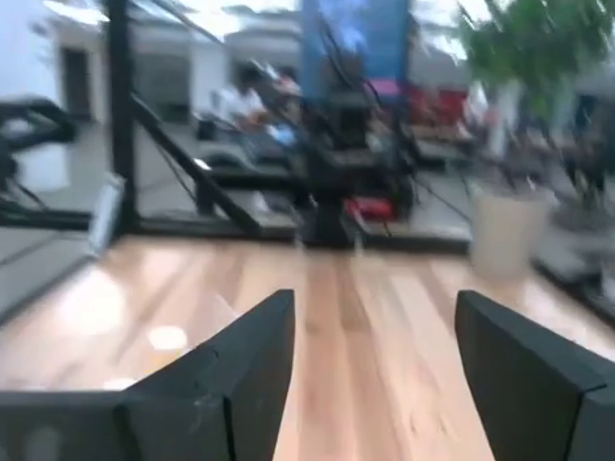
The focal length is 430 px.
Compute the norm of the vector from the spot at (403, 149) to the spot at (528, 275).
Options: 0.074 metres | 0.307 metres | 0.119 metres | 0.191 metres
0.307 metres
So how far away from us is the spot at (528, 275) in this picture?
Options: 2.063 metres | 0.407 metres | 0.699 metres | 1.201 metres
0.699 metres
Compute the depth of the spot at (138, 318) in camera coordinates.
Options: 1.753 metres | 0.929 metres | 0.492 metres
0.492 metres
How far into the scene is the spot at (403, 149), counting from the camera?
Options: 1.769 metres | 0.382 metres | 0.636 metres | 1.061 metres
0.636 metres
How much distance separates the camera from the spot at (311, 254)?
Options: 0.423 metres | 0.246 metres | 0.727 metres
0.727 metres
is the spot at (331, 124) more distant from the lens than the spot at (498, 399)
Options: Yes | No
Yes
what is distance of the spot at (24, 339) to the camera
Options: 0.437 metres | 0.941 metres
0.437 metres
